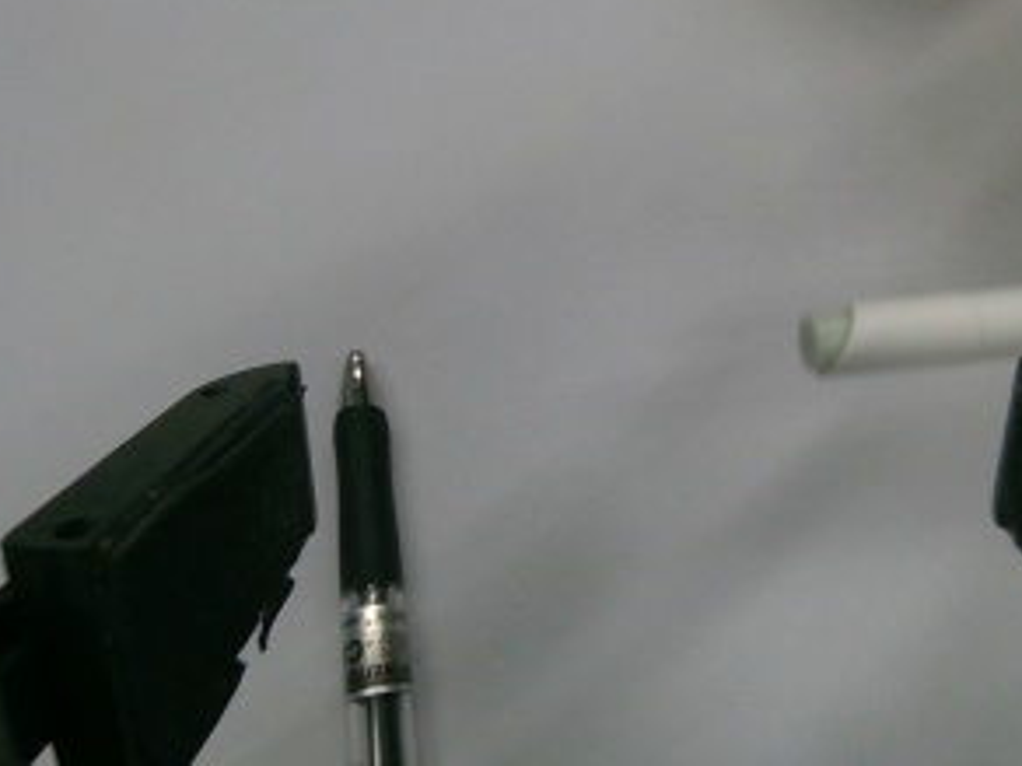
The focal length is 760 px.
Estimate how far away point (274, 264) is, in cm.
19.3
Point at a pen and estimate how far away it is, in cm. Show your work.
Location: (376, 624)
Edge pixels: (342, 559), (398, 557)
Size in pixels = sqrt((398 - 342)^2 + (559 - 557)^2) = 56 px
Real size ≈ 1.0 cm
Distance from the camera = focal length * real size / size in pixels = 760 * 1.0 / 56 = 13.6 cm
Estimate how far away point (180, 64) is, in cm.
23.2
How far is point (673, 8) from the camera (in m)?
0.25
